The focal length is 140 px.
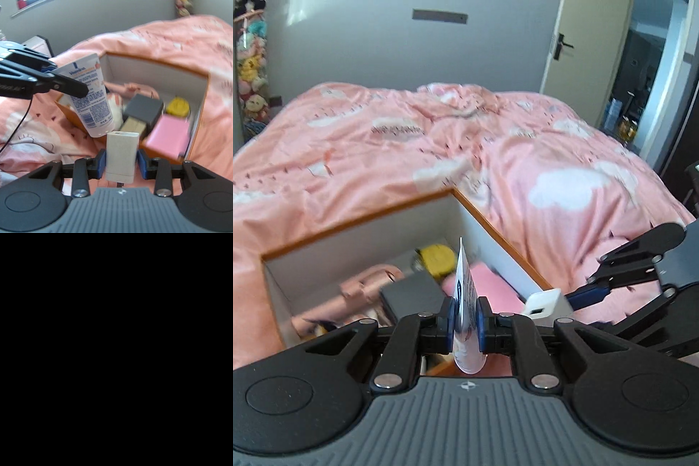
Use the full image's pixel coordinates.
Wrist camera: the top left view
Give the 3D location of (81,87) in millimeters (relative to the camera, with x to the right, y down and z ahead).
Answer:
(-40, -33, 156)

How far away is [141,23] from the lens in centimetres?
160.1

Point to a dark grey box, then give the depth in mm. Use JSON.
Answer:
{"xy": [144, 108], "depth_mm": 321}

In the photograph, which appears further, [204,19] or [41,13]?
[41,13]

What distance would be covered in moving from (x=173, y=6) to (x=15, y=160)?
255.0cm

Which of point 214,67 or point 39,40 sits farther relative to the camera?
point 39,40

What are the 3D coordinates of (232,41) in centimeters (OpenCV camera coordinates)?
(61.8, -41.1, 48.3)

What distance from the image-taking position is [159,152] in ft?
0.664

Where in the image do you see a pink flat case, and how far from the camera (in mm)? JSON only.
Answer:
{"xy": [168, 138], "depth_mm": 261}

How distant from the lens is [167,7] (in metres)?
1.568

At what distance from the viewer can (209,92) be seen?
0.360m

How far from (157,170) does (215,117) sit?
0.334 meters

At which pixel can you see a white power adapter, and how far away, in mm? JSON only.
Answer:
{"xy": [121, 154], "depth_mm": 131}

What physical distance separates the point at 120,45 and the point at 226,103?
40.5cm

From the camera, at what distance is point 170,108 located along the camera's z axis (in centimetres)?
33.3

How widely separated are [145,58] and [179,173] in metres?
0.322

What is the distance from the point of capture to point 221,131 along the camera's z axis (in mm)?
267

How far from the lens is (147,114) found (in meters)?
0.310

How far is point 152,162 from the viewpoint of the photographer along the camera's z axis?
96mm

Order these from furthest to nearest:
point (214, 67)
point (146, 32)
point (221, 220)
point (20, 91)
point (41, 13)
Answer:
point (41, 13)
point (146, 32)
point (214, 67)
point (20, 91)
point (221, 220)
